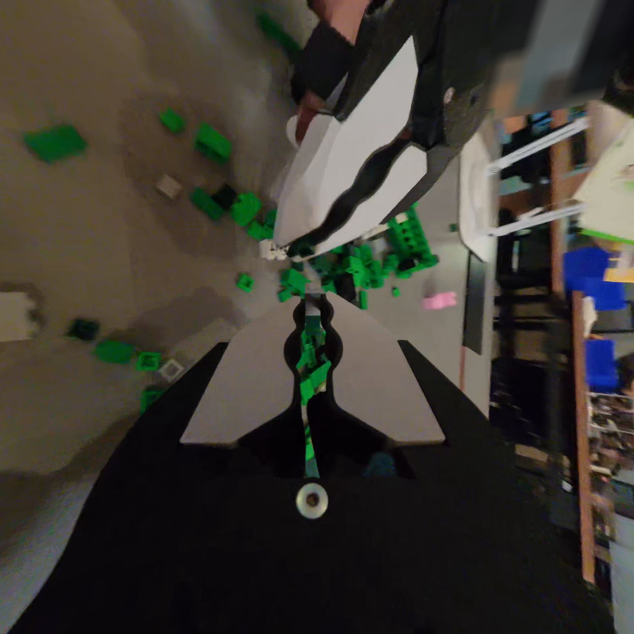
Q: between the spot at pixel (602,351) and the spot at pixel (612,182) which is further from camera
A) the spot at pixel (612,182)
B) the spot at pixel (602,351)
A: B
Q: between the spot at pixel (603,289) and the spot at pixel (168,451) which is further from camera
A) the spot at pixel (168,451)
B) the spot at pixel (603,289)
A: B
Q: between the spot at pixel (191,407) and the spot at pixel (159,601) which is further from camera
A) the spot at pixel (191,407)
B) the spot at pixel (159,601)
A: A
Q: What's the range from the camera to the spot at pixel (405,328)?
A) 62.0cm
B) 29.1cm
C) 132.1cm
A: B
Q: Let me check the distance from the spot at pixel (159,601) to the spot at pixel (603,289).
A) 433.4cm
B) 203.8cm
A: B
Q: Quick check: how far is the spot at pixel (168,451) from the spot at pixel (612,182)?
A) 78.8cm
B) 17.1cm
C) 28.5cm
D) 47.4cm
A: D
